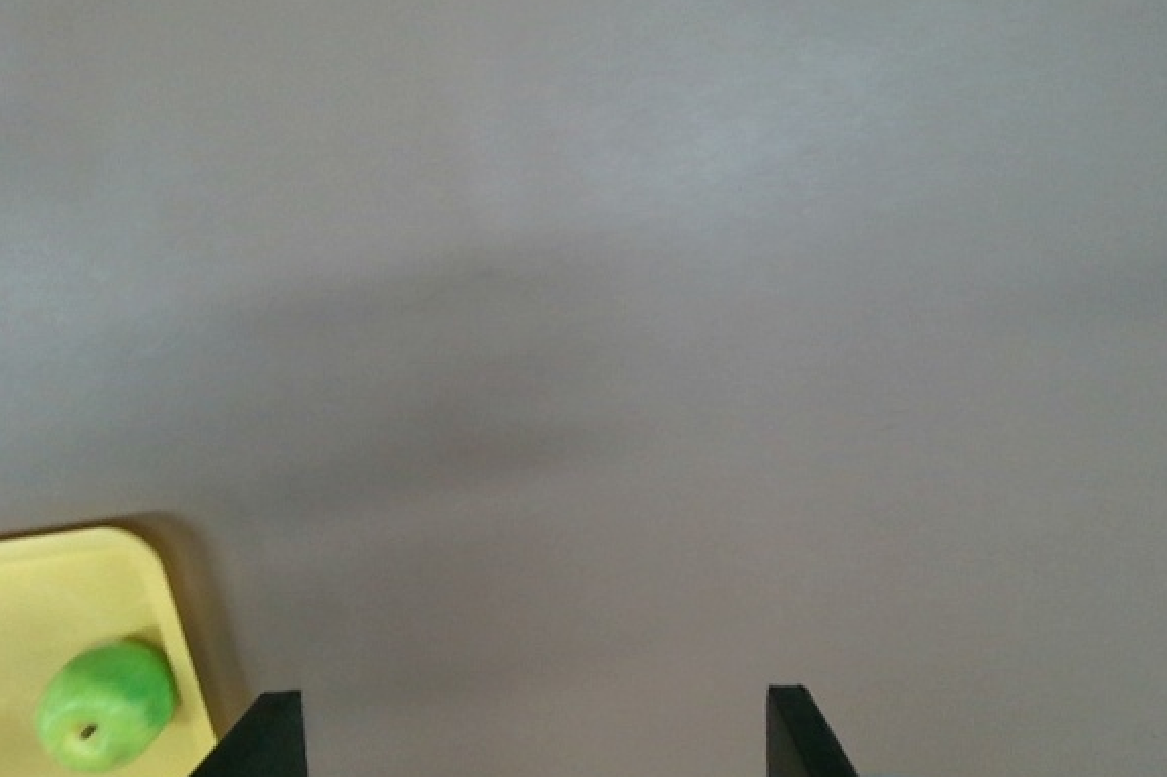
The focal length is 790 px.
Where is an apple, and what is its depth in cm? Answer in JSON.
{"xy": [108, 702], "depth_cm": 51.1}
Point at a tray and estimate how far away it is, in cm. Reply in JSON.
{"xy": [13, 596], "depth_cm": 56.5}
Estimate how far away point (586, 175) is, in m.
0.49
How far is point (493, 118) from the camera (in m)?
0.48
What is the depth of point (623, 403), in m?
0.53
